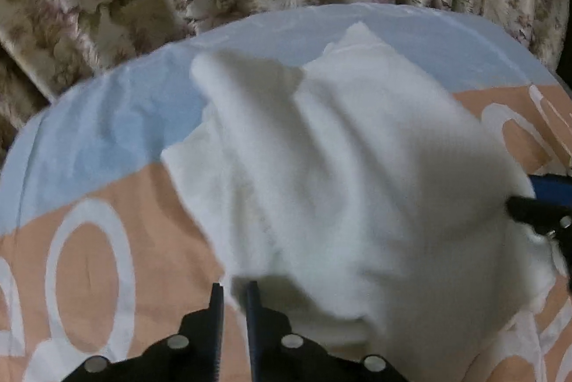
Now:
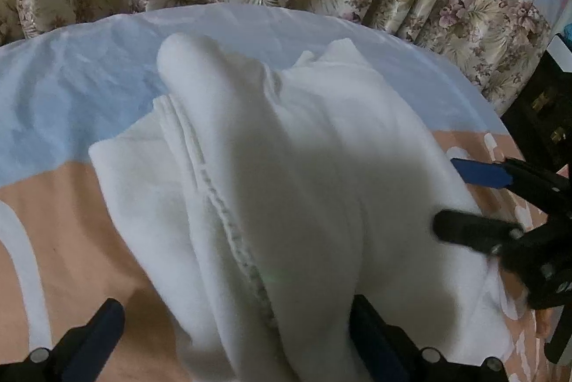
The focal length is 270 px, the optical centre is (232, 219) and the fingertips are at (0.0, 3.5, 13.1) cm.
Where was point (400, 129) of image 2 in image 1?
[414, 97]
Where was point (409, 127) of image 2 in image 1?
[424, 93]
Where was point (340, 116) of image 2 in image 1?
[353, 95]
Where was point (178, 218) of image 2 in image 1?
[225, 195]
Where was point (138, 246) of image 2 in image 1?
[202, 214]
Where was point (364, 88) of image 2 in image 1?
[374, 65]
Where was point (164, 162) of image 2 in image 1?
[218, 153]
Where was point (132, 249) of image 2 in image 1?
[199, 218]
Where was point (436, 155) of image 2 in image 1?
[458, 117]
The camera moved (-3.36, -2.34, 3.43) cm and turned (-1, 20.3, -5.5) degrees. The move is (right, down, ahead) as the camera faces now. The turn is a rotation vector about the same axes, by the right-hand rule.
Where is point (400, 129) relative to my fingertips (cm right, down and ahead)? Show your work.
Same point in image 1: (414, 97)
Lens distortion: too large to triangulate
Estimated depth ≈ 14.5 cm
Right of the camera ≈ 11.1 cm
Down from the camera ≈ -5.9 cm
From the fingertips = (right, down, depth) − fingertips = (11.1, -5.9, 14.5) − (0.0, 3.5, 13.1) = (11.1, -9.4, 1.4) cm
Would closing now pinch that exact spot? no
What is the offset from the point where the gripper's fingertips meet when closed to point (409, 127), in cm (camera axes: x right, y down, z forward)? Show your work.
Same point in image 1: (424, 93)
Lens distortion: too large to triangulate
Estimated depth ≈ 14.6 cm
Right of the camera ≈ 12.0 cm
Down from the camera ≈ -6.2 cm
From the fingertips = (right, down, depth) − fingertips = (12.0, -6.2, 14.6) − (0.0, 3.5, 13.1) = (12.0, -9.7, 1.5) cm
Would closing now pinch that exact spot? no
